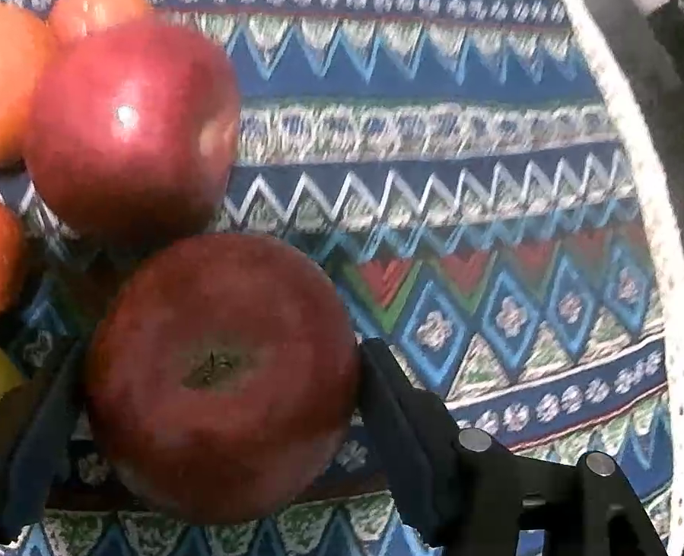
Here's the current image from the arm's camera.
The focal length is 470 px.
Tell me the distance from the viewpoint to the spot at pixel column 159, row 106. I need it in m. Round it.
0.10 meters or so.
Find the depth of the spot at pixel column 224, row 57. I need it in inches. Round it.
5 inches, roughly.
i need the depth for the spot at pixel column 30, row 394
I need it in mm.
Its depth is about 75 millimeters.
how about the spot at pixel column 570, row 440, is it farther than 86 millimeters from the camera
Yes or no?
yes
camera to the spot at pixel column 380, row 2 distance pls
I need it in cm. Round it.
I'd estimate 21 centimeters.
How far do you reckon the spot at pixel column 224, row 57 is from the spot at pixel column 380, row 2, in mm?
Approximately 127 millimeters.
